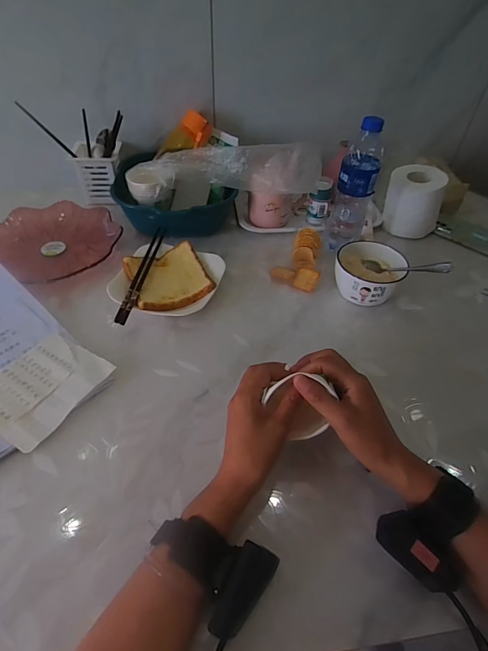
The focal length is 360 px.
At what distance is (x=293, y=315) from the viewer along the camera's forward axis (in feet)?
1.794

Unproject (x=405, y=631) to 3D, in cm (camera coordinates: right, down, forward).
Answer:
(13.6, 25.8, 30.0)

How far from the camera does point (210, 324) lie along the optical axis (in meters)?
0.531

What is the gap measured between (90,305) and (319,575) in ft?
1.495

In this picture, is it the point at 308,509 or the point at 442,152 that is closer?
the point at 308,509

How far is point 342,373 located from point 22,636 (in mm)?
352

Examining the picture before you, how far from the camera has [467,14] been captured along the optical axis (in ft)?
2.021

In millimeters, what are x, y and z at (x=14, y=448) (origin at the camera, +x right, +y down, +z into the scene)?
(-249, 133, 387)

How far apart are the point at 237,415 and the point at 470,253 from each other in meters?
0.537

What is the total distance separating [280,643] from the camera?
28.9 centimetres

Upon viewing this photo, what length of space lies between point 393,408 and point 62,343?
443mm

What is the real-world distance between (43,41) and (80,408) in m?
0.643

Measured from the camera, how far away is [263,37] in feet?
2.109

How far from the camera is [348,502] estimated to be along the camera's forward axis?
37.5 cm

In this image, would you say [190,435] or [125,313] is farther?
[125,313]

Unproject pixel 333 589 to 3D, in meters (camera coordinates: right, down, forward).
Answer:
(0.082, 0.242, 0.327)

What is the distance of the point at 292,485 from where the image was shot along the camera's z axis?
38.3 cm

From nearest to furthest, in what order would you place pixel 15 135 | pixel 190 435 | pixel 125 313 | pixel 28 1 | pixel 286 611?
pixel 286 611 → pixel 190 435 → pixel 125 313 → pixel 28 1 → pixel 15 135

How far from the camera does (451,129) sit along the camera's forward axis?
29.77 inches

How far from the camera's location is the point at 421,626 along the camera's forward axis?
30.1 centimetres

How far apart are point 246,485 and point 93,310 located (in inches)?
14.24

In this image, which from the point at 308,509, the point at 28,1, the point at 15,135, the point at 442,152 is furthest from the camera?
the point at 442,152

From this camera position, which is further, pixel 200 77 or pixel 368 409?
pixel 200 77
